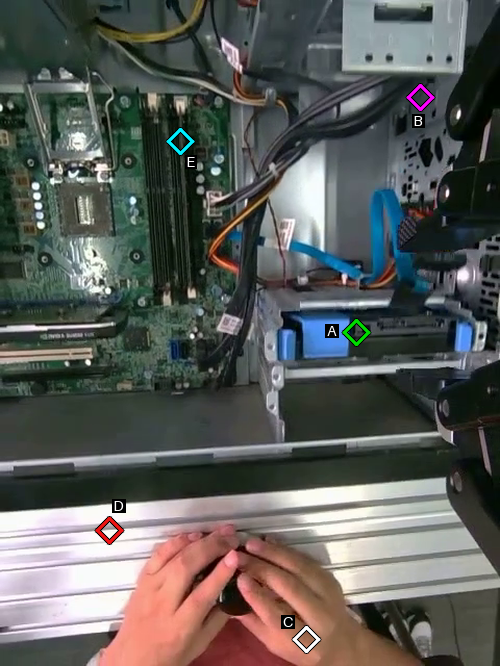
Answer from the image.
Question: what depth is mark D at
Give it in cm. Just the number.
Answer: 43.0

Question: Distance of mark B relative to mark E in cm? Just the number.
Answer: 19.2

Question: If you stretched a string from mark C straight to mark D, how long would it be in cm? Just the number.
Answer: 22.1

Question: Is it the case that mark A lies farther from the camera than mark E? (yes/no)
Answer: No

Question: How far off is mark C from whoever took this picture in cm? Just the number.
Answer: 38.3

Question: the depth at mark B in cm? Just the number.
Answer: 32.3

